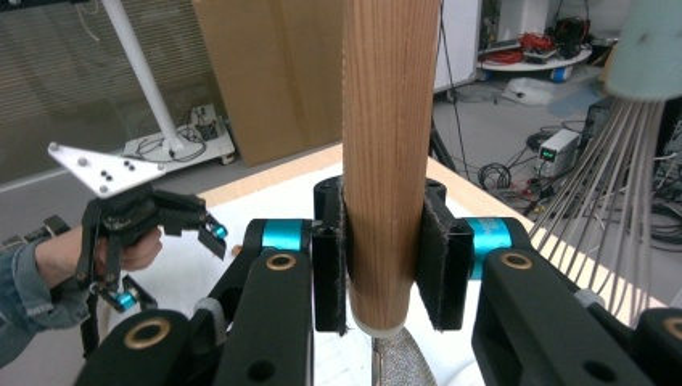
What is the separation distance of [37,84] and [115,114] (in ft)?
1.390

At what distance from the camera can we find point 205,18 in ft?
5.317

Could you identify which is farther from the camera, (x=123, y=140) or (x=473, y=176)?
(x=123, y=140)

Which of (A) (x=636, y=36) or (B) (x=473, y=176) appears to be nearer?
(A) (x=636, y=36)

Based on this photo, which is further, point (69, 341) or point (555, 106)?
point (555, 106)

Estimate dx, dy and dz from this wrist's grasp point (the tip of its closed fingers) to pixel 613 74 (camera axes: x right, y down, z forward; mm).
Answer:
(80, -47, 1)

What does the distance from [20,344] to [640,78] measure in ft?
1.870

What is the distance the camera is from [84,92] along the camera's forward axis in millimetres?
2276

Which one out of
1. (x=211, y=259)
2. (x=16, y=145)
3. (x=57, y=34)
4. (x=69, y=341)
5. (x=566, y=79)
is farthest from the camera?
(x=566, y=79)

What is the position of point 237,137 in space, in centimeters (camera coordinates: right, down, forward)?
(-58.4, -31.3, 196.7)

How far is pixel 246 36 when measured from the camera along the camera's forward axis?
1725 mm

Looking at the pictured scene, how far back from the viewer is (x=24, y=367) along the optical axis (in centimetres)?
118.1

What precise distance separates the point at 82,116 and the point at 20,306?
2.482 meters

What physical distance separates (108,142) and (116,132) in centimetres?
8.9

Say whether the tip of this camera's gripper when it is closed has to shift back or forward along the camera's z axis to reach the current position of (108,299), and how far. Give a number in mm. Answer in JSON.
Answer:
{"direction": "forward", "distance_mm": 203}

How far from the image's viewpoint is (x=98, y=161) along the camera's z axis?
0.329m

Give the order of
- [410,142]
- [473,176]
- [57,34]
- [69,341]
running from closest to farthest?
[410,142] < [69,341] < [473,176] < [57,34]

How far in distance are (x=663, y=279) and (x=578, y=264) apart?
1.011m

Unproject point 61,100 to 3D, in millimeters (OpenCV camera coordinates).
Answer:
(-1800, -597, 2234)

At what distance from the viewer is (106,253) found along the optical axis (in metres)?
0.336

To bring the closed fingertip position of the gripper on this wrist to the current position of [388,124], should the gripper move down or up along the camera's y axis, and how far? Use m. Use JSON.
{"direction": "up", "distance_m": 0.024}

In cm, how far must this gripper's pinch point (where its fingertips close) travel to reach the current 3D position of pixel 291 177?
59.0

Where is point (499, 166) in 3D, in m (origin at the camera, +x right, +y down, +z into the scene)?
(0.781, -0.131, 1.717)

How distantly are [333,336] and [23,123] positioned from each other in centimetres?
275.6

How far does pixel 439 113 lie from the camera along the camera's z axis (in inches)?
92.51

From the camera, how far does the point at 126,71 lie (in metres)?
2.319

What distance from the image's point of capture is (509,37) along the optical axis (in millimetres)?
2739
